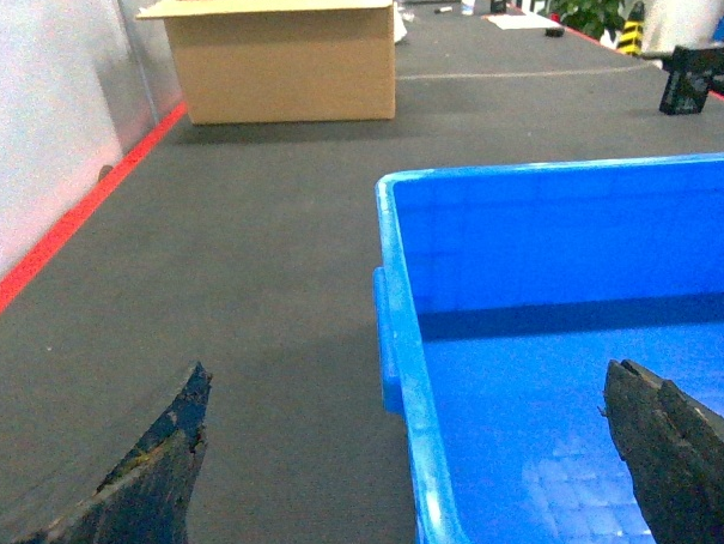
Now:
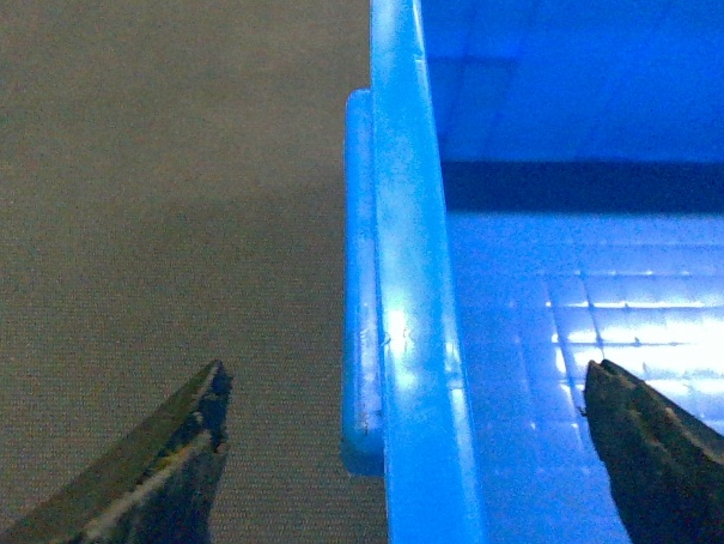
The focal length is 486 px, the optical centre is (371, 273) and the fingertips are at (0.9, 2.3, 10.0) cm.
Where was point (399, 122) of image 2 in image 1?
[396, 277]
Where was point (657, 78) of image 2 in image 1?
[545, 252]
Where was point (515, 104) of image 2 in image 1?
[467, 276]
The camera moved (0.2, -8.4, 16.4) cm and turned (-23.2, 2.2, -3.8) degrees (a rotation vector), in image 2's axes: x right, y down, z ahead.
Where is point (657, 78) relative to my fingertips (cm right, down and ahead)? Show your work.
Same point in image 1: (545, 252)
Lens distortion: small
Without the rotation = (545, 252) rotated by (23.2, -2.2, 3.8) degrees = (549, 54)
Shift in x = 549 - 657 = -108 px
Pixels from centre = 549 - 371 = 178 px
Depth = (focal length × move right - pixels from centre × move ahead) / shift = (486 × 0.2 - 178 × 16.4) / (-108) = (97.2 - 2919.2) / (-108) = -2822 / (-108) = 26.1 cm
Right of the camera ≈ 15.5 cm
Down from the camera ≈ -10.6 cm
Offset = (right, down, depth) - fingertips = (15.5, -10.6, 26.1) - (0.9, 2.3, 10.0) = (14.6, -12.9, 16.1) cm
Between the fingers? no
